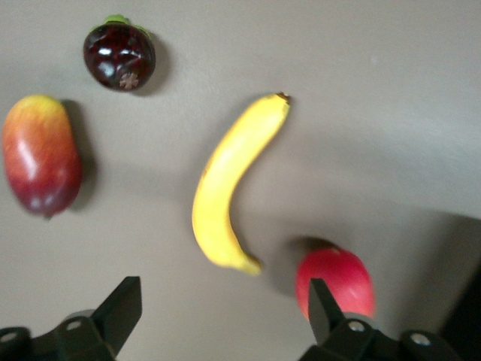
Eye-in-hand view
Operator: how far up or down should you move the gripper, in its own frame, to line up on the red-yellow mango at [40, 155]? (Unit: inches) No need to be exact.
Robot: up by 3
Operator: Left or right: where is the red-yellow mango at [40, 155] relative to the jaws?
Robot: left
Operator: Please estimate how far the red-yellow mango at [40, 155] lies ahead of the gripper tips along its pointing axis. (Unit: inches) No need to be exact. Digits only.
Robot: 4
